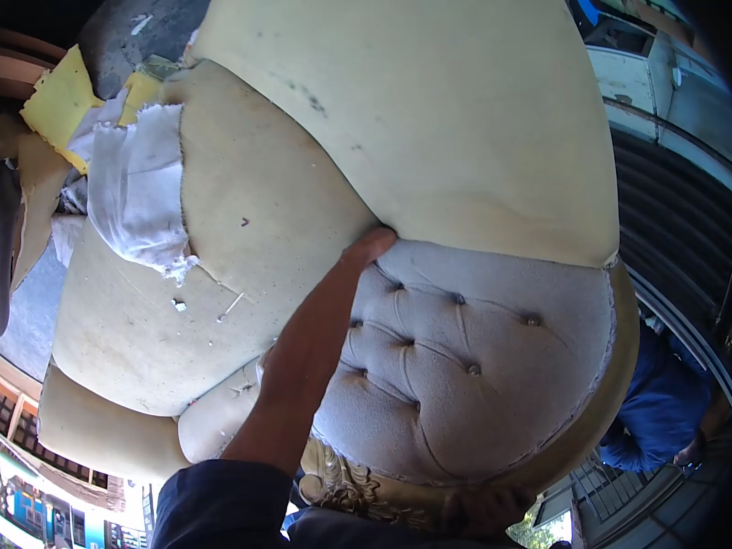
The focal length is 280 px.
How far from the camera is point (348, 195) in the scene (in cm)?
46.0

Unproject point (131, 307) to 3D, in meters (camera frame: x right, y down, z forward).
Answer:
(-0.441, 0.061, 0.392)

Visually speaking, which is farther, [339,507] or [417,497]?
[339,507]

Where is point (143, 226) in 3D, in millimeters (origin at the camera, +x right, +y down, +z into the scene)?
(-340, -78, 329)

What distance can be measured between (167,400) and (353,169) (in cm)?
75.4

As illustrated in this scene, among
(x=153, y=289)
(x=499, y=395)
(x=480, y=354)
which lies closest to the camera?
(x=499, y=395)

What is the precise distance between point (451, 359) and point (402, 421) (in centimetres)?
11.0

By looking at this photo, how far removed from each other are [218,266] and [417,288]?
332 mm

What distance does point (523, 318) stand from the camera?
32.9cm

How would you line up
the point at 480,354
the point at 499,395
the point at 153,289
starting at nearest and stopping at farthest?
the point at 499,395
the point at 480,354
the point at 153,289

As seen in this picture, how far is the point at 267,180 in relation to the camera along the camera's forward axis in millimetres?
383

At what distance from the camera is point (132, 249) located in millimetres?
329

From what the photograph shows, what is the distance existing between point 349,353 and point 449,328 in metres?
0.188

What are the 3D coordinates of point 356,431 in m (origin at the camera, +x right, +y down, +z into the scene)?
(-0.010, 0.238, 0.380)

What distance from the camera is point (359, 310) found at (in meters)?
0.537

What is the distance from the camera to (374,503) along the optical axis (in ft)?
1.086

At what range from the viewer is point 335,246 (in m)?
0.489

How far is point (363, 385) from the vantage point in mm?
428

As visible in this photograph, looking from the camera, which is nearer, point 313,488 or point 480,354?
point 480,354

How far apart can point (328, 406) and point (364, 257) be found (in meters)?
0.253

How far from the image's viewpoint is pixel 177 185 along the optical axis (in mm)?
333

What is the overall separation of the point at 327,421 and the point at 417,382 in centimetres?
17.4
